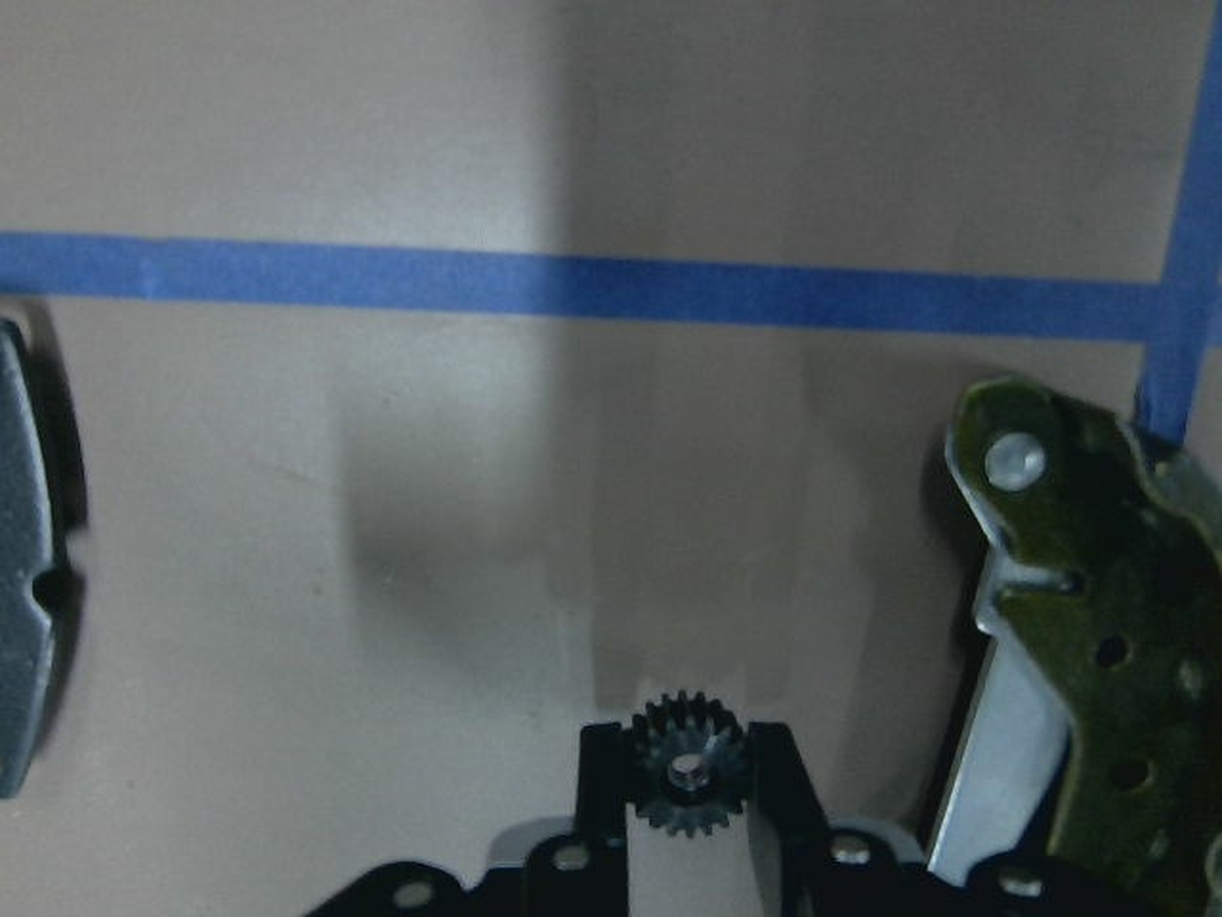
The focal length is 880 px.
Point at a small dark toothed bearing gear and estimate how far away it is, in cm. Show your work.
Location: (690, 744)
Endpoints: (686, 694), (694, 831)
Apparent span = sqrt((694 - 686)**2 + (831 - 694)**2) = 137 px
Physical span ~ 2.3 cm
Distance from the camera = focal length * physical span / apparent span = 880 * 2.3 / 137 = 14.8 cm
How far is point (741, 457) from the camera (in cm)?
15.1
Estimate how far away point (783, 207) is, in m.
0.139
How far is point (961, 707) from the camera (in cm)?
16.8
